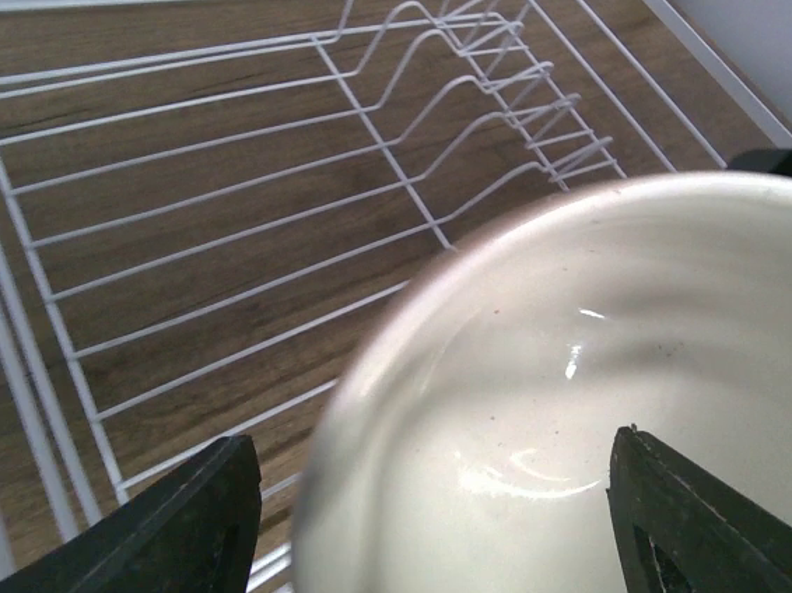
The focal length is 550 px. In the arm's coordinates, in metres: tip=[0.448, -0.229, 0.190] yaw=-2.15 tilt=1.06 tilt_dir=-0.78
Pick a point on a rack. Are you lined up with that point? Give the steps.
Rack: at (570, 137)
Going straight down, the gripper lands at: (295, 565)
Offset right in the picture ≈ 0.174 m
Offset up in the picture ≈ 0.305 m
Picture right, in the arm's axes = (cos(yaw), sin(yaw)) = (cos(-2.15), sin(-2.15)) = (-0.547, -0.837)
Picture up, in the arm's axes = (-sin(yaw), cos(yaw)) = (0.837, -0.547)
Move = offset right × picture right + offset up × picture up = 0.174 × (-0.547, -0.837) + 0.305 × (0.837, -0.547) = (0.160, -0.312) m
Goal = tip + move = (0.448, -0.229) + (0.160, -0.312) = (0.608, -0.541) m
Distance to move = √(0.160² + (-0.312)²) = 0.351 m
Lined up (within 0.02 m)? 0.351 ≥ 0.02, so no
